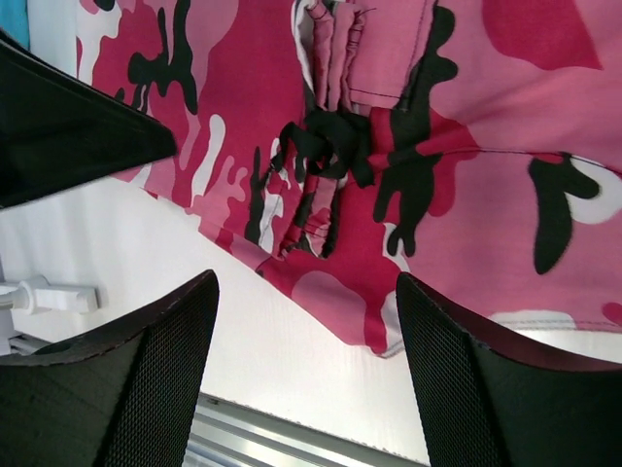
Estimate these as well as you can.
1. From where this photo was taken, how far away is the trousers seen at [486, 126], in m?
~0.203 metres
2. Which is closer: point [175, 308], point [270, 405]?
point [175, 308]
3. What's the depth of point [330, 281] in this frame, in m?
~0.287 metres
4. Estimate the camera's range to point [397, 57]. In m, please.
~0.220 metres
